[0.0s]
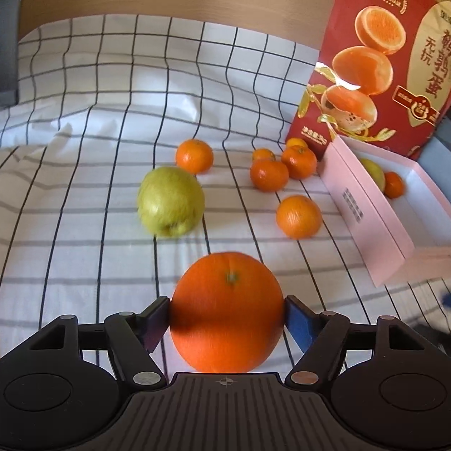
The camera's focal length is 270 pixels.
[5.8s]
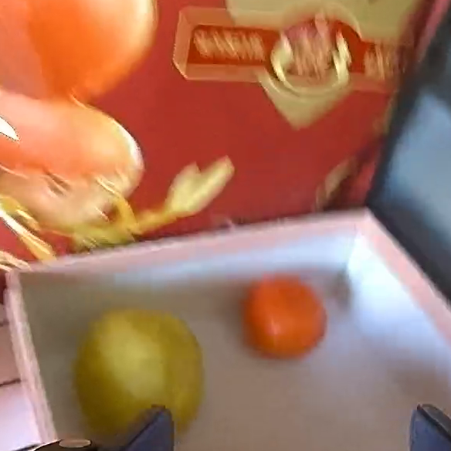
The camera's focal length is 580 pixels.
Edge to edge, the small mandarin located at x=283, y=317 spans two inches.
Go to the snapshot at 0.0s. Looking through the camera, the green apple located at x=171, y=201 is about eight inches away.
